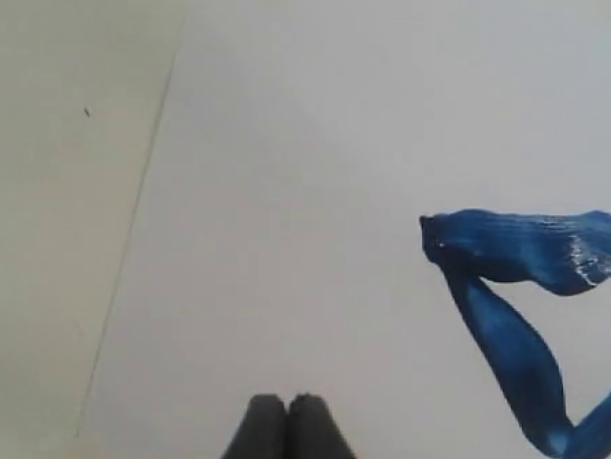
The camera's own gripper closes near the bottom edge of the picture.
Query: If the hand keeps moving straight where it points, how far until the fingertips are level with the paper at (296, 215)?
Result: 11.7 centimetres.
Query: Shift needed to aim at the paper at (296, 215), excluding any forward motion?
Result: 0.4 centimetres right, 0.8 centimetres up.
